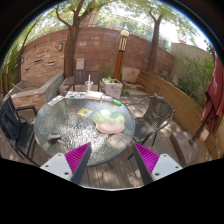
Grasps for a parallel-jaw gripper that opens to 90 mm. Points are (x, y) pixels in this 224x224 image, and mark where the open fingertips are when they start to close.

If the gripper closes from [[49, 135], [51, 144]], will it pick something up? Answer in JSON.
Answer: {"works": true}

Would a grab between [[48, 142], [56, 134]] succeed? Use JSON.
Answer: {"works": false, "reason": "finger_hits_object"}

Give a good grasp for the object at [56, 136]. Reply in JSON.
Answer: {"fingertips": [[58, 132], [58, 141]]}

